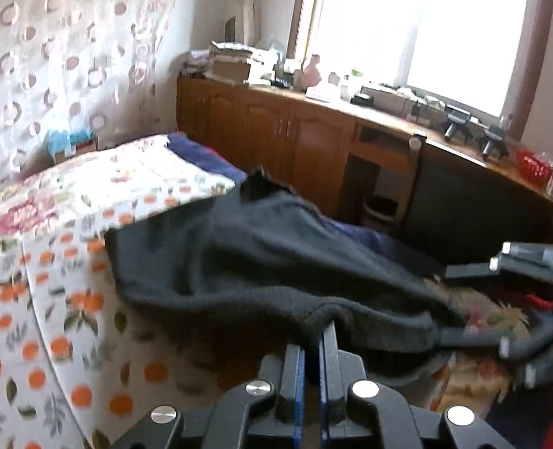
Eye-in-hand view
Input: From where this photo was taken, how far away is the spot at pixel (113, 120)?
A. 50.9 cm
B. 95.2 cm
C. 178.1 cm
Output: C
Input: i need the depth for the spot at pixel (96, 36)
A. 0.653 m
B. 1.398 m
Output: B
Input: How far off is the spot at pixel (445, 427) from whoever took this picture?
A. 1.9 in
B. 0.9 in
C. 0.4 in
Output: A
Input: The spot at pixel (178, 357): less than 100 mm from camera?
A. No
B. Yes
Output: A
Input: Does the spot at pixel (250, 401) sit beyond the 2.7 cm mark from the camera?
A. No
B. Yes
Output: B
